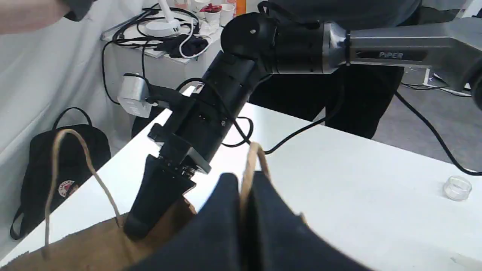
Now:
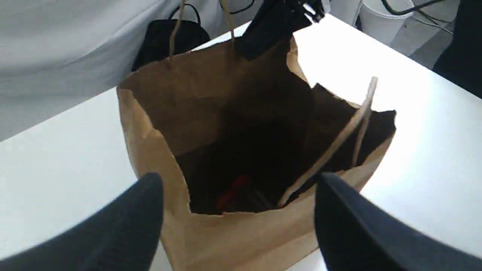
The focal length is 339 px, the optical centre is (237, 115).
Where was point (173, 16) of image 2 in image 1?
[57, 125]
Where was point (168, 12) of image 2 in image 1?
[51, 123]
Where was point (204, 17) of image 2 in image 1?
[94, 116]
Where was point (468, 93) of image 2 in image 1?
[366, 141]
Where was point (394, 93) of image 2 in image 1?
[307, 161]
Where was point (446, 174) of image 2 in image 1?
[381, 232]
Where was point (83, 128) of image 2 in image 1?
out of view
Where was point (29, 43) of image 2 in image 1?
out of view
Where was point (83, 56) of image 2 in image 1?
out of view
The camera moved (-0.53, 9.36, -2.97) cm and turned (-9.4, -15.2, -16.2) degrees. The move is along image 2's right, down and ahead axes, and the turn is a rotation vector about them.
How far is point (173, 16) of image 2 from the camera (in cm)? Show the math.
Match in image 1: (57, 125)
Lens distortion: small
Corrected for the turn = (57, 125) rotated by (9.4, 15.2, 16.2) degrees = (168, 36)
Shift in y = 36 - 16 = 20 px
Pixels from centre = 36 - 115 = -79 px
Depth = (focal length * move down - pixels from centre * move ahead) / shift = (339 * 9.36 - (-79) * (-2.97)) / 20 = (3173.04 - 234.63) / 20 = 2938.41 / 20 = 146.9 cm
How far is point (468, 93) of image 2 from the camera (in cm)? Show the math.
Match in image 1: (366, 141)
Lens distortion: small
Corrected for the turn = (366, 141) rotated by (9.4, 15.2, 16.2) degrees = (474, 139)
Shift in y = 139 - 93 = 46 px
Pixels from centre = 139 - 115 = 24 px
Depth = (focal length * move down - pixels from centre * move ahead) / shift = (339 * 9.36 - 24 * (-2.97)) / 46 = (3173.04 - (-71.28)) / 46 = 3244.32 / 46 = 70.5 cm
